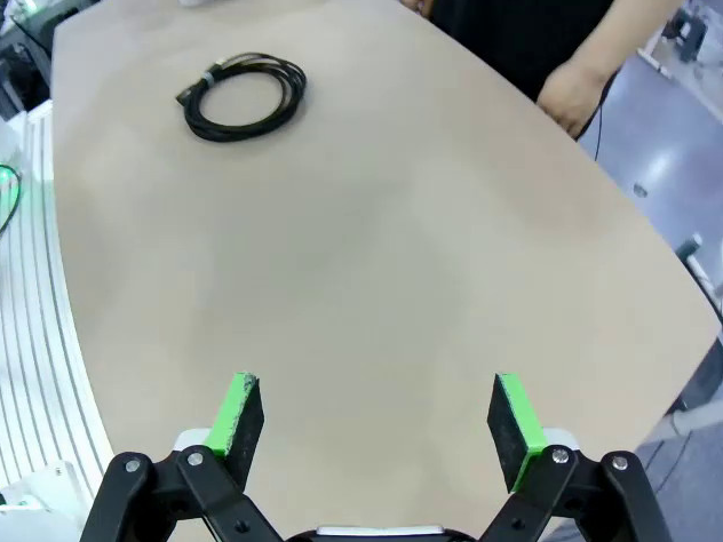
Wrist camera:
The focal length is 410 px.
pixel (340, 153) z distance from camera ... 0.434 meters
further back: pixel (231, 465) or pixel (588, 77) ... pixel (588, 77)
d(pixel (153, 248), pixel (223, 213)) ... 0.080 meters
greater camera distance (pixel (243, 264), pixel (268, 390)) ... pixel (243, 264)
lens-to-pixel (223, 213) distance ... 0.396 meters
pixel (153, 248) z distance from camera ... 0.377 meters
